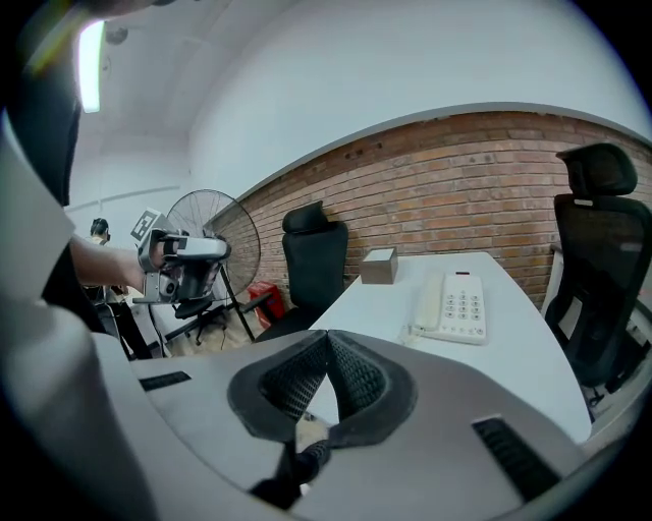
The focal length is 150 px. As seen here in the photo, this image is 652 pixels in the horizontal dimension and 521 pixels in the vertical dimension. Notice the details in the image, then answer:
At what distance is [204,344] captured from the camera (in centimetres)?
157.8

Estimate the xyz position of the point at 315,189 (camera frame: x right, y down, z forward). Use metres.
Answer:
(-0.084, -0.465, 1.016)

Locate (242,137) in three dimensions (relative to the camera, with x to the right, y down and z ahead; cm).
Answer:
(-72.6, -102.5, 103.3)

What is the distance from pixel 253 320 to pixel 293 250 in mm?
1548

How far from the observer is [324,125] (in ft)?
2.296

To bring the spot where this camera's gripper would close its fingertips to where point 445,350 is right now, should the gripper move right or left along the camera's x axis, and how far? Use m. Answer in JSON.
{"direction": "right", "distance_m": 0.239}

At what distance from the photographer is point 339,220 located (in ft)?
3.249

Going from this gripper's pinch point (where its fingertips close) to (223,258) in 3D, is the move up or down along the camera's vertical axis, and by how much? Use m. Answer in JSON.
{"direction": "up", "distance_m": 0.050}

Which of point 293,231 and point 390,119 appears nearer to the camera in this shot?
point 390,119

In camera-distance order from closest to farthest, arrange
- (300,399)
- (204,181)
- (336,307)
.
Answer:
(300,399) → (336,307) → (204,181)

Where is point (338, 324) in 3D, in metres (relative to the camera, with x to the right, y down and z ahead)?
(0.032, 0.191, 0.414)

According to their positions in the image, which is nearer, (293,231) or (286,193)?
(293,231)

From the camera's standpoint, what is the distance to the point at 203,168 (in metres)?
1.563

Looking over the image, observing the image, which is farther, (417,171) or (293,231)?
(293,231)

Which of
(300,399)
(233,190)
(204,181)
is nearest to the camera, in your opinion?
(300,399)

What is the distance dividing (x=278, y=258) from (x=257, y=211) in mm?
523

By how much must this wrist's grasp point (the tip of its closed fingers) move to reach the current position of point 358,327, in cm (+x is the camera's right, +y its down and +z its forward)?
(8.8, 13.4, 27.7)

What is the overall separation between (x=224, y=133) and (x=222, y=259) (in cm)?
179.4

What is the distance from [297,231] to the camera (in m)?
1.035

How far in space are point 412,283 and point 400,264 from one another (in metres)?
0.222

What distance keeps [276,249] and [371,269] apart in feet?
3.505

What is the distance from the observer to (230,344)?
154.2 cm

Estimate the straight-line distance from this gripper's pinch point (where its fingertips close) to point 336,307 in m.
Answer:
0.412

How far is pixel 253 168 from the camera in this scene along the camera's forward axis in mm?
1076

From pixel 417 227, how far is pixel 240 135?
1.559 metres

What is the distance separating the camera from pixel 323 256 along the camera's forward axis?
0.960 m

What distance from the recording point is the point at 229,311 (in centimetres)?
235.5
